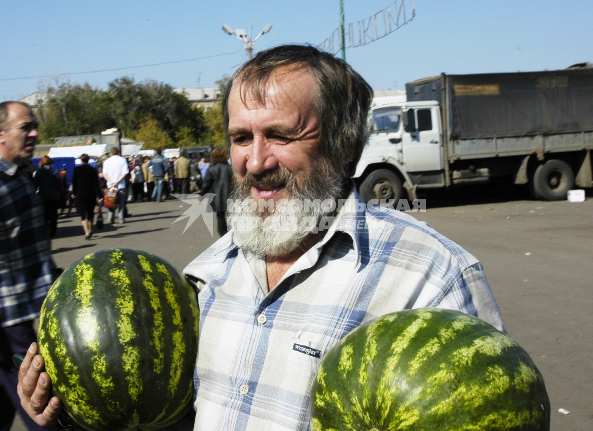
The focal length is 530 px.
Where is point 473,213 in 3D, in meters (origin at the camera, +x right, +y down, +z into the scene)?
(4.76, -0.04, 14.30)

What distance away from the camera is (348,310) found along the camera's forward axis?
1.69m

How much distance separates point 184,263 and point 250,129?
24.9 feet

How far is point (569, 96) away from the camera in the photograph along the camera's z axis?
51.9ft

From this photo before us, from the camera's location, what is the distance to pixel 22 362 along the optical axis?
184 centimetres

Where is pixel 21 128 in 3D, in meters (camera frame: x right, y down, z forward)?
(-1.89, -0.60, 3.65)

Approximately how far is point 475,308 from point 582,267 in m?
6.97

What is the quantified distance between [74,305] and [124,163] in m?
12.8

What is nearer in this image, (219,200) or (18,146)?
(18,146)

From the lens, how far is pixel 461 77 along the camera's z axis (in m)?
15.2

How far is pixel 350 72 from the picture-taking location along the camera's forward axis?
6.81 feet

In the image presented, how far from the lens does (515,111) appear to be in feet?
50.6

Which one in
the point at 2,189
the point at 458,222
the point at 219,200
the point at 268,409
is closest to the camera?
the point at 268,409

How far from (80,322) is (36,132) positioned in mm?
2626

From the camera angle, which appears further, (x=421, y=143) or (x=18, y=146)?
(x=421, y=143)

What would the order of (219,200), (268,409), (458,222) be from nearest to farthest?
1. (268,409)
2. (219,200)
3. (458,222)

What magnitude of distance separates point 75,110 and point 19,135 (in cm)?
5632

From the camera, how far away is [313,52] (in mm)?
1985

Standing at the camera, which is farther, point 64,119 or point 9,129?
point 64,119

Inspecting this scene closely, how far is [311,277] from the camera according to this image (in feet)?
5.95

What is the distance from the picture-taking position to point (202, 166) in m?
23.2

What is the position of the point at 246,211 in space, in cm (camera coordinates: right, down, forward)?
(-20, -2, 207)

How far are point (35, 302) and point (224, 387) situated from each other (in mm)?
1970
